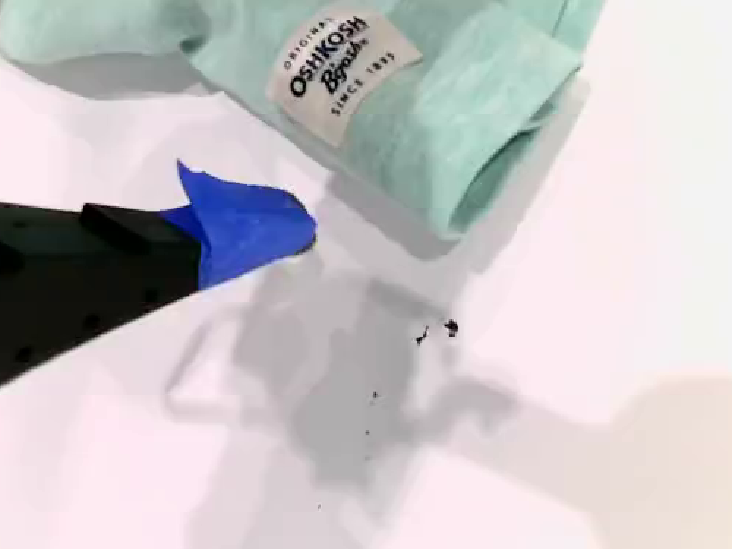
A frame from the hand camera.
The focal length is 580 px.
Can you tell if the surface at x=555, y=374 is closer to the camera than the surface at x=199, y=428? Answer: Yes
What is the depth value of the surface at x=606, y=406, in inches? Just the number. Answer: 4.2
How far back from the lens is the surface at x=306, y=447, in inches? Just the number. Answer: 5.6
